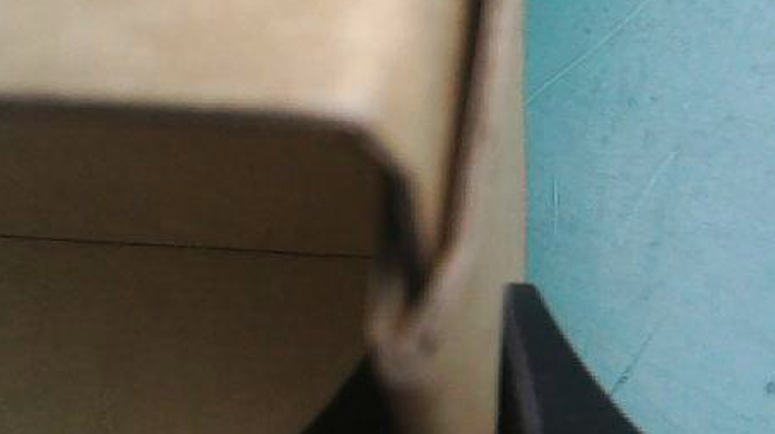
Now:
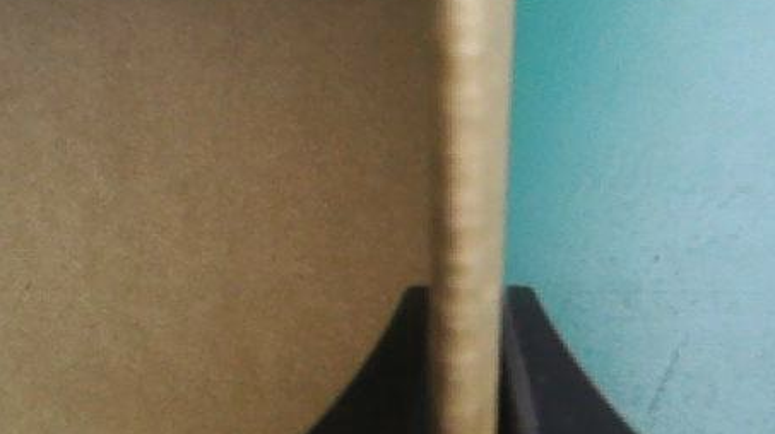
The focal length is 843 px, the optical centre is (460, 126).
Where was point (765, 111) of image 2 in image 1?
out of view
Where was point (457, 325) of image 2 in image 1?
moved
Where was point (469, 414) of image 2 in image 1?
moved
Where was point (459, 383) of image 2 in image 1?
moved
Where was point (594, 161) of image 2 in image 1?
out of view
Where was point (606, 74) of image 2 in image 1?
out of view
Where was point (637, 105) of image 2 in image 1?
out of view
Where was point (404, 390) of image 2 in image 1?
on the gripper
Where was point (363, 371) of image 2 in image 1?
on the gripper
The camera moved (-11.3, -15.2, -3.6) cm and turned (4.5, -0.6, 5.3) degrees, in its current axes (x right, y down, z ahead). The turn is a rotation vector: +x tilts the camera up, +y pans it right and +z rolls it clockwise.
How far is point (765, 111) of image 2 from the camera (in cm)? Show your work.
In image 1: out of view, so can't triangulate
Depth: about 38.6 cm
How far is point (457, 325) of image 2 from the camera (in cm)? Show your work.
In image 1: it moved, so can't triangulate
Depth: about 8.0 cm
